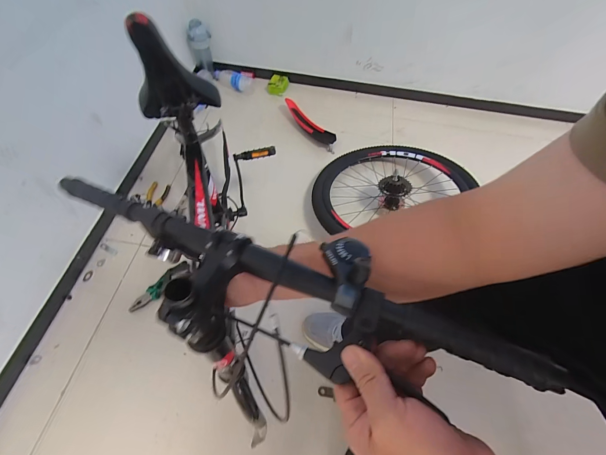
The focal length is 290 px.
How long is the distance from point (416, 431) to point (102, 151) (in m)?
0.935

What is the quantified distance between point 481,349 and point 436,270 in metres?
0.078

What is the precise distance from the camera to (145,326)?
74.7 cm

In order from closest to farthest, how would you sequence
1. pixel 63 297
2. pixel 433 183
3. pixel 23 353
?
pixel 23 353 → pixel 63 297 → pixel 433 183

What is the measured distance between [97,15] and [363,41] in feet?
3.365

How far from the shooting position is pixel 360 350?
0.238 metres

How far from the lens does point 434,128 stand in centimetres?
123.6

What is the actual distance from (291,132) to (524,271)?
1.041 metres

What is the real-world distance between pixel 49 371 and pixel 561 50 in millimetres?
2048

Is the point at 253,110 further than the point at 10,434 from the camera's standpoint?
Yes

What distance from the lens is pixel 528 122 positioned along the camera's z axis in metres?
1.196

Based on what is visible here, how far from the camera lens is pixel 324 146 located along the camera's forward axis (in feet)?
3.721

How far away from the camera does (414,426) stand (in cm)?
18.5

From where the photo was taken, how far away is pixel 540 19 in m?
1.063

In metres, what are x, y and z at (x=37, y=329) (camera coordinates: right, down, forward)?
(-0.679, 0.262, 0.731)

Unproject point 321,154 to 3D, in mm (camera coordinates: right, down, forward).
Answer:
(72, -288, 1136)

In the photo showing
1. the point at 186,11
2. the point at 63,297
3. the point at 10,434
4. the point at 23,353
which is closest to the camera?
the point at 10,434

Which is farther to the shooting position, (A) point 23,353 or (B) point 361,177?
(B) point 361,177

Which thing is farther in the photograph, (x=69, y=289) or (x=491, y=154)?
(x=491, y=154)

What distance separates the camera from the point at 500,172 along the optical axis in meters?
1.212

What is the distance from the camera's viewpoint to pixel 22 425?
2.118 feet

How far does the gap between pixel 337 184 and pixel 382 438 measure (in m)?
0.870

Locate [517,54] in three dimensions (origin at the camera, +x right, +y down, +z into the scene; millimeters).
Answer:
(875, -707, 1166)
